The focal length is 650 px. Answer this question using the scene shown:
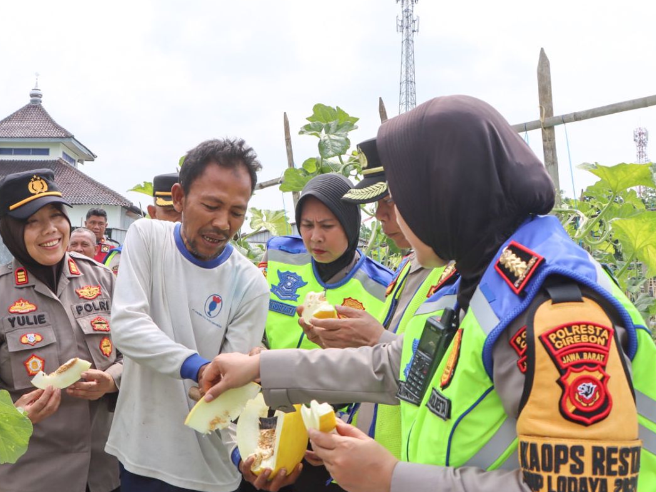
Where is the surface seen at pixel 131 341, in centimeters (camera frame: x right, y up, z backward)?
(-63, -31, -203)

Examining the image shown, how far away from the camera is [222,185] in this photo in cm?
218

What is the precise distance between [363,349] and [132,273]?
2.73 feet

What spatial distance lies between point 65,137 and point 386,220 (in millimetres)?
28033

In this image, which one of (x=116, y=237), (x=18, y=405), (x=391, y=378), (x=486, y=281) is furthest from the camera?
(x=116, y=237)

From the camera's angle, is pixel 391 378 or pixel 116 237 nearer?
pixel 391 378

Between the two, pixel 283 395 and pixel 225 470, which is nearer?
pixel 283 395

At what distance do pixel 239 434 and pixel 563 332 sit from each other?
1.38 m

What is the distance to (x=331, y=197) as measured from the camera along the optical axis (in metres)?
2.91

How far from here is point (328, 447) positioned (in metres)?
1.32

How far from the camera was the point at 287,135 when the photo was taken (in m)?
5.34

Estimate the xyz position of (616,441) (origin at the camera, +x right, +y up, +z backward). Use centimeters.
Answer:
(42, -29, -99)

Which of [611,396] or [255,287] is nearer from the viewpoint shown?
[611,396]

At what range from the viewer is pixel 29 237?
2490mm

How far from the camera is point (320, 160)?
3.73 metres

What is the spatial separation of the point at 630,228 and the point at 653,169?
375 mm

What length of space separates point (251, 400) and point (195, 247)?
57 cm

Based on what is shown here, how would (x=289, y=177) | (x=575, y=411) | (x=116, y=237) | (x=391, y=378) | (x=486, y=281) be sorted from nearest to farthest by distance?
(x=575, y=411) → (x=486, y=281) → (x=391, y=378) → (x=289, y=177) → (x=116, y=237)

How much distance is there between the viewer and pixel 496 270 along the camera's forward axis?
116 cm

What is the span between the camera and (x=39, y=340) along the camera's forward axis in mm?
2397

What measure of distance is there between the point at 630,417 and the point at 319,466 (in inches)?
68.5

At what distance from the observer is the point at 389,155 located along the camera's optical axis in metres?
1.31

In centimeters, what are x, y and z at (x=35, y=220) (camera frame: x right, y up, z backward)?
(-116, 10, -251)
